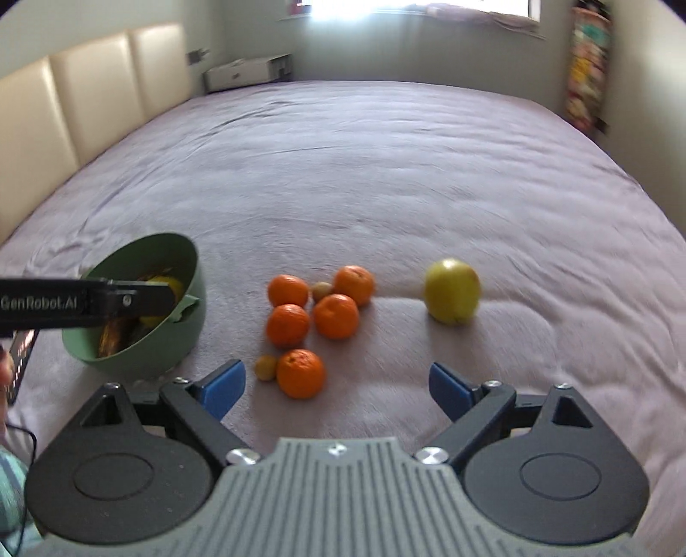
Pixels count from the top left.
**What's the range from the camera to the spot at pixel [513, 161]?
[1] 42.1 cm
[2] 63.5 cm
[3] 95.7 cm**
[2]

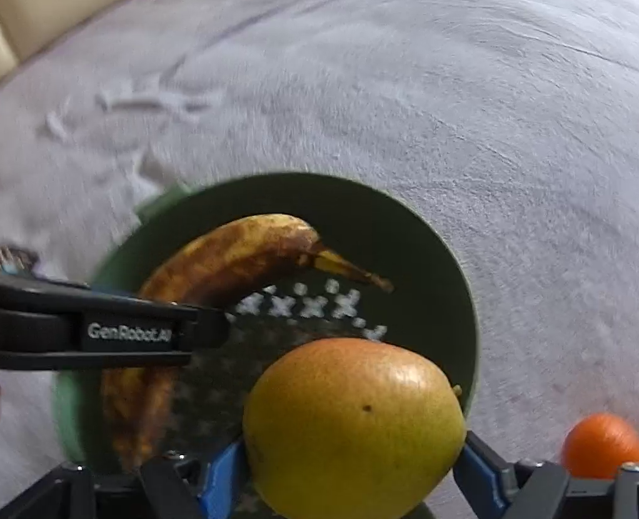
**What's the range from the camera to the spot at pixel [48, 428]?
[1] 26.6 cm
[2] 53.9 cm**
[1]

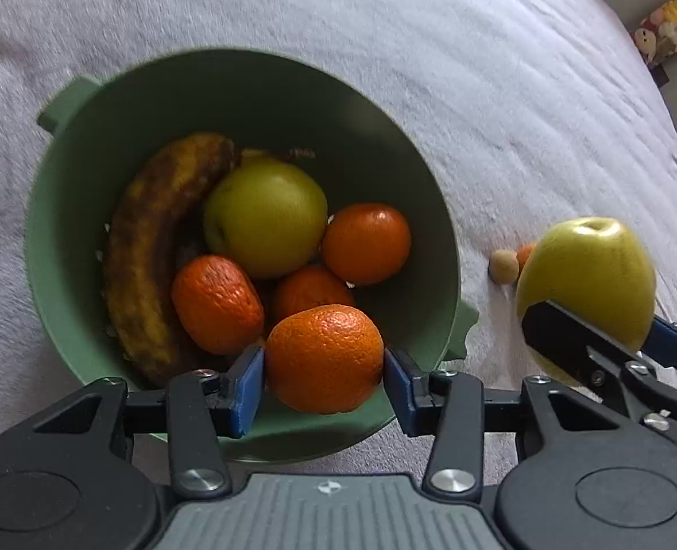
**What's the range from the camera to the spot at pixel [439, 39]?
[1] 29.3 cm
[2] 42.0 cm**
[2]

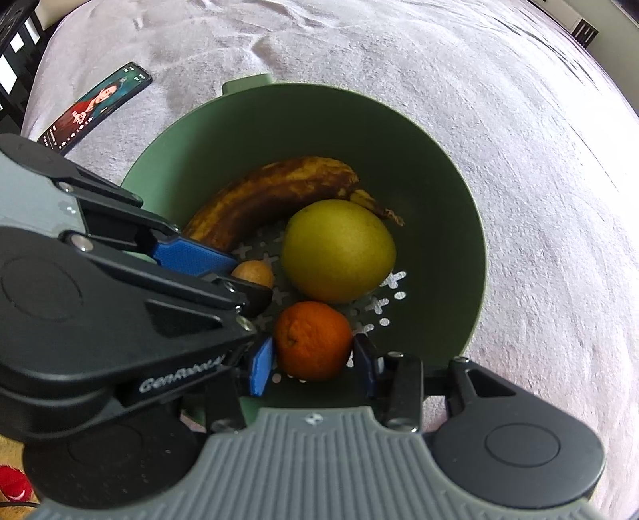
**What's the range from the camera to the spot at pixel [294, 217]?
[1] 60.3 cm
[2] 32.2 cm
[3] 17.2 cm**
[3]

